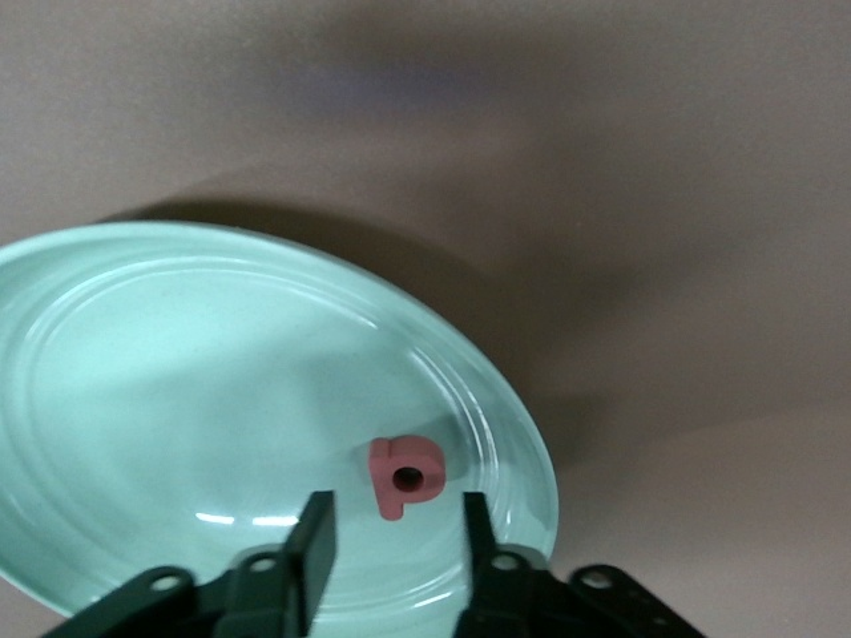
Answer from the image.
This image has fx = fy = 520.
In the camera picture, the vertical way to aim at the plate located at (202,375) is up.
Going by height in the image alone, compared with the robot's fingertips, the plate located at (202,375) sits higher.
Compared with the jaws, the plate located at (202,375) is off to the left.
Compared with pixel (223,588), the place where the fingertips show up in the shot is higher.
